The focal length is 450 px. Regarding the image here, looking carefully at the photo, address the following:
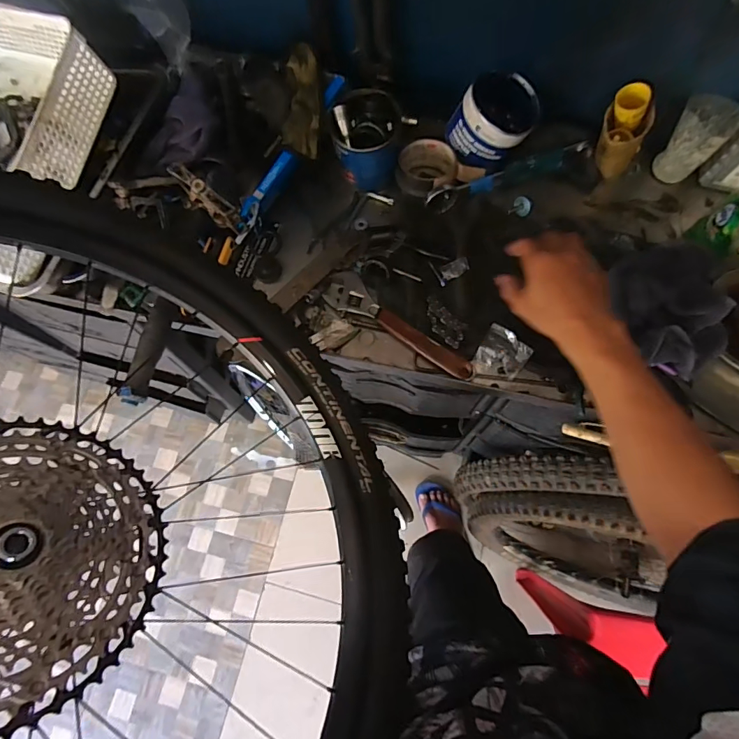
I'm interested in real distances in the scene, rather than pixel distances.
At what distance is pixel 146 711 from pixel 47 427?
1301 millimetres

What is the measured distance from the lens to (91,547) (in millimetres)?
317

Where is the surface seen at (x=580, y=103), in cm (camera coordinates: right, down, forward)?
(28.6, -36.1, 60.6)

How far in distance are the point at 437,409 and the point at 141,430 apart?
1102mm

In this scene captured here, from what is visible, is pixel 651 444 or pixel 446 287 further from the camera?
pixel 446 287

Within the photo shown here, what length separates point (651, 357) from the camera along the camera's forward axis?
541 millimetres

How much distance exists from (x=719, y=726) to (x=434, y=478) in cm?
115.5

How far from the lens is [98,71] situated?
56.5cm

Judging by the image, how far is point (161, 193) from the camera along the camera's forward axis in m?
0.670

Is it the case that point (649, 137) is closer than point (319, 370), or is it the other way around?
point (319, 370)

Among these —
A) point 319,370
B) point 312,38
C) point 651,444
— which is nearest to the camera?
point 651,444

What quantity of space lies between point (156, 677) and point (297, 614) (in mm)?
435

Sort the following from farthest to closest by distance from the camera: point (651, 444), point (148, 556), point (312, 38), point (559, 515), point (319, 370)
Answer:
point (559, 515) > point (312, 38) > point (319, 370) > point (651, 444) > point (148, 556)

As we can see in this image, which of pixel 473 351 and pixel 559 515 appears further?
pixel 559 515

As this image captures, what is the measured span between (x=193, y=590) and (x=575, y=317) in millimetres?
1307

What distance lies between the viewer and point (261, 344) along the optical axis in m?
0.547

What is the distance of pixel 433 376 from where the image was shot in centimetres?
59.6

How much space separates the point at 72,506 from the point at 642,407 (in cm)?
46.9

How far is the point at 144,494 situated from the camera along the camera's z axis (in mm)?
370

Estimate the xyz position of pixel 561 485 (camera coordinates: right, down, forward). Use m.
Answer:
(0.327, 0.197, 0.763)

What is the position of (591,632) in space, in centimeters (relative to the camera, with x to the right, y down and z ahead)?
(42.6, 50.4, 85.7)

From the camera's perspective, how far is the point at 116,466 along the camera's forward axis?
1.198ft

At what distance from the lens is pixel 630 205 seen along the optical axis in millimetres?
657
